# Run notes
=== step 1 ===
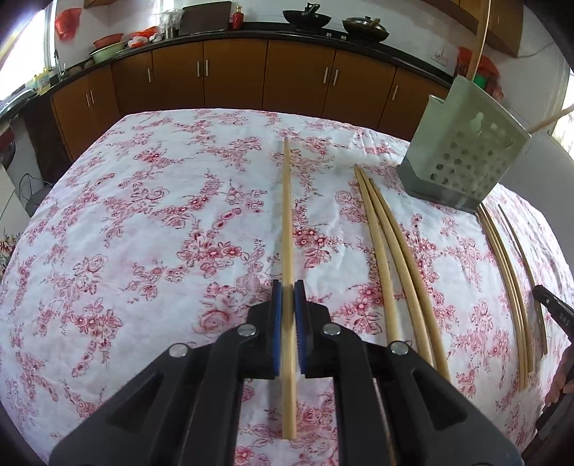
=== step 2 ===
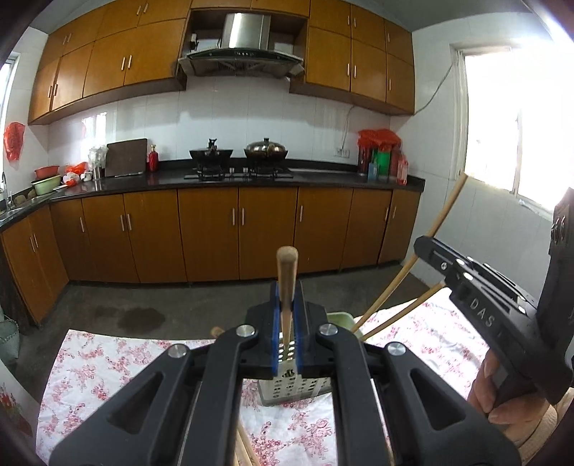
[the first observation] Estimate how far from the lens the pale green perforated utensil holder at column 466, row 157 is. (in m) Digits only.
0.159

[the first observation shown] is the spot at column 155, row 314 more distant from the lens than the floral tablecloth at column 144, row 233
no

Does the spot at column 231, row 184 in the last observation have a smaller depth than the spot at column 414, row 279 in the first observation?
no

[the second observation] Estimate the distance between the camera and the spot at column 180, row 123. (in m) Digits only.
1.488

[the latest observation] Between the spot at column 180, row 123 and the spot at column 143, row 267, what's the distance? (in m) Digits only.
1.160

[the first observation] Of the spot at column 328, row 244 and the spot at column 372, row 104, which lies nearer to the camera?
spot at column 328, row 244

